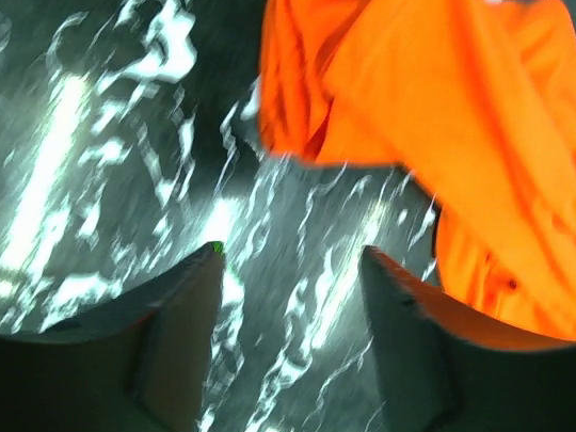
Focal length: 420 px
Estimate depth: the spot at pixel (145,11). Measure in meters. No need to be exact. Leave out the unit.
0.20
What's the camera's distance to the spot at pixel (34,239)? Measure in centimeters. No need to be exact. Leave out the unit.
22
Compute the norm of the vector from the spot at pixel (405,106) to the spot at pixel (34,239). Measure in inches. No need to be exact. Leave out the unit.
8
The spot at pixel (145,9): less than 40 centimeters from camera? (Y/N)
Y
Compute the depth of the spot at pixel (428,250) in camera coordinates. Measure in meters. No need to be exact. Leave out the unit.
0.29
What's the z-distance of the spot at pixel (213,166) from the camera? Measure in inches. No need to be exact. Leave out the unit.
9
